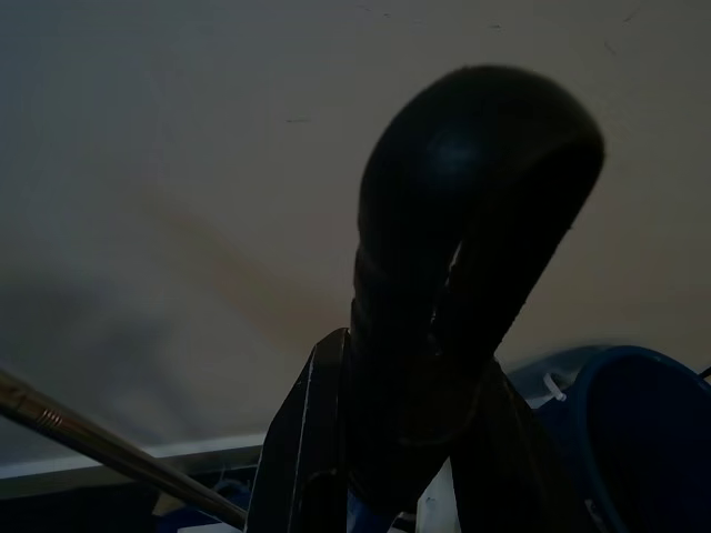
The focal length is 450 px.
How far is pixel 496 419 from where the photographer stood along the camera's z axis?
6.9 cm

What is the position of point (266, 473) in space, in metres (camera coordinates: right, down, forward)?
(-0.013, 0.030, 0.064)

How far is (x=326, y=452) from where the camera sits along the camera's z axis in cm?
6.5

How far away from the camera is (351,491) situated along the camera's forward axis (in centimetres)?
8.3

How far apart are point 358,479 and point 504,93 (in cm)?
6.8

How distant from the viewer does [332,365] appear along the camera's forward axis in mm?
79

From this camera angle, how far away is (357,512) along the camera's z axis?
85 mm

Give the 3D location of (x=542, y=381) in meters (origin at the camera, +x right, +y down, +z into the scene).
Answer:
(0.254, 0.164, 0.610)

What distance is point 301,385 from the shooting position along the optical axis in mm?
78

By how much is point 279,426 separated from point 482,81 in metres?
0.06

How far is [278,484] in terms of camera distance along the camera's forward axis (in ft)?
0.20

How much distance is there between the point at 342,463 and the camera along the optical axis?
0.217 ft

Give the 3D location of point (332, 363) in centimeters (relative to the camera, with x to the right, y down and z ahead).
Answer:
(-0.4, 1.8, 8.0)

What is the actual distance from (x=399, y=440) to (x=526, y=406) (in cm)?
2.2

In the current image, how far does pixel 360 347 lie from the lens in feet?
0.21
